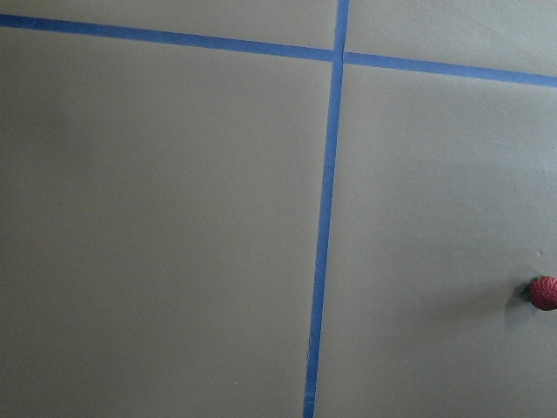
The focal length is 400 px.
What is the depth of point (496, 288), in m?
0.37
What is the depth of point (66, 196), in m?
0.34
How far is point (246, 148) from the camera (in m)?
0.35
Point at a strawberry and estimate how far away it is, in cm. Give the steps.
Location: (540, 292)
Edges: (539, 276), (539, 308)
Size in pixels = 308 − 276 = 32 px
Actual size ≈ 2.8 cm
Depth = focal length × actual size ÷ size in pixels = 400 × 2.8 ÷ 32 = 35.0 cm
